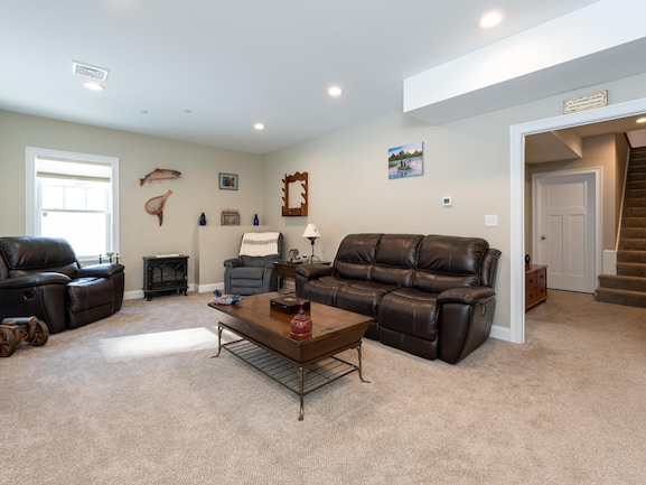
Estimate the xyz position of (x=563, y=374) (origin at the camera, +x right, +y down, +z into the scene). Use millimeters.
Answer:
(1861, 1021, 2558)

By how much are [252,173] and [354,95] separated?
3395mm

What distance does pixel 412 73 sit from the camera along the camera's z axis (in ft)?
10.5

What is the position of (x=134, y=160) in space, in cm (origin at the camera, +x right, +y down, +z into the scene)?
(-298, -129, 522)

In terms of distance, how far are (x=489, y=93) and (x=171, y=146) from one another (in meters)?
4.86

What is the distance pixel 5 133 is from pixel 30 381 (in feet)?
11.7

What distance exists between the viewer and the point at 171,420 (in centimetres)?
195

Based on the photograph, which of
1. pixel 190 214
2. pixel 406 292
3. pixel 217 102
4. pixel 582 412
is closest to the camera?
pixel 582 412

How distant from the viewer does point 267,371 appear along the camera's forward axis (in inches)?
102

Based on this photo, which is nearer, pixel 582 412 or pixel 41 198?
pixel 582 412

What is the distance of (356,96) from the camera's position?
380cm

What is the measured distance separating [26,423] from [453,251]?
350 centimetres

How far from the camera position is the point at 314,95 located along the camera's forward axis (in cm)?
378

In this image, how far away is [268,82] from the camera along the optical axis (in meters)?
3.42

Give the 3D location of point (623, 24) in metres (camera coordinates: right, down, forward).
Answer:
(1.94, -1.41, 2.14)

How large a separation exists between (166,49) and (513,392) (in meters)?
3.77

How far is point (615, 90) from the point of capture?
2.64 m

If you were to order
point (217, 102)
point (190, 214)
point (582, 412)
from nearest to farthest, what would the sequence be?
point (582, 412)
point (217, 102)
point (190, 214)

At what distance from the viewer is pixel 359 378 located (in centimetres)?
246

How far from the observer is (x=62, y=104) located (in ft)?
13.1

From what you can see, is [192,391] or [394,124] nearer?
[192,391]

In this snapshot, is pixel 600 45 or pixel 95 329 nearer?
pixel 600 45

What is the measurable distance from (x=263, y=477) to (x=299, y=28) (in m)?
2.88
